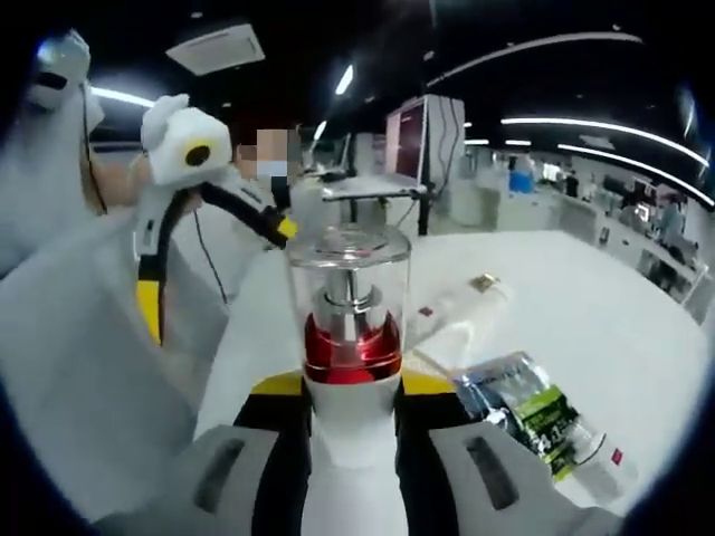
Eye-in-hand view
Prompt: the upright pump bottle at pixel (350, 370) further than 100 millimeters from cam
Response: No.

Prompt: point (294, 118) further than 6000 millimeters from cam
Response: No.

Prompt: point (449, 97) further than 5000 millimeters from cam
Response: No.

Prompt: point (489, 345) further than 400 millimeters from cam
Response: No.

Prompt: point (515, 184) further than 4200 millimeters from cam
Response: No.

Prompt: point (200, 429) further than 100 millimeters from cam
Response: Yes.

